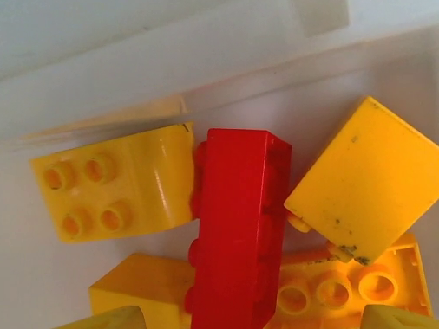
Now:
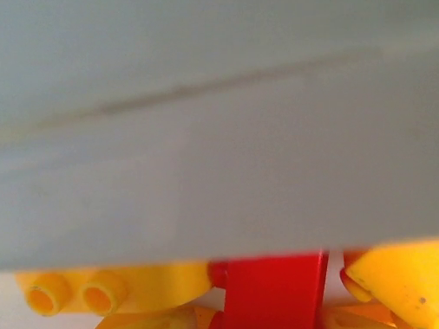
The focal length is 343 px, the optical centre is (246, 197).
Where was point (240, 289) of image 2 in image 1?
[210, 210]
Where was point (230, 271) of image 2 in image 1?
[203, 197]
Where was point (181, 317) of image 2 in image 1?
on the gripper
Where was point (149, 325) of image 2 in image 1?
on the gripper
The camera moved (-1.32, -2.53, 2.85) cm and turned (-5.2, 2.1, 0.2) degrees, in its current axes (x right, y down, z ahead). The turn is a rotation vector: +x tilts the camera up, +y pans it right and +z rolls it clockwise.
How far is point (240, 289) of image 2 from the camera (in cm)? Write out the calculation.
Match in image 1: (210, 210)
Lens distortion: small
Without the rotation = (210, 210) rotated by (5.2, -2.1, -0.2) degrees = (197, 179)
Parallax in y = 179 - 289 = -110 px
Pixels from centre = 179 - 197 = -18 px
Depth = (focal length · move down - pixels from centre · move ahead) / parallax = (343 · (-2.53) - (-18) · 2.85) / (-110) = (-867.79 - (-51.3)) / (-110) = -816.49 / (-110) = 7.4 cm
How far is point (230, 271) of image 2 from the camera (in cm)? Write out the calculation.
Match in image 1: (203, 197)
Lens distortion: small
Without the rotation = (203, 197) rotated by (5.2, -2.1, -0.2) degrees = (190, 166)
Parallax in y = 166 - 271 = -105 px
Pixels from centre = 166 - 197 = -31 px
Depth = (focal length · move down - pixels from centre · move ahead) / parallax = (343 · (-2.53) - (-31) · 2.85) / (-105) = (-867.79 - (-88.35)) / (-105) = -779.44 / (-105) = 7.4 cm
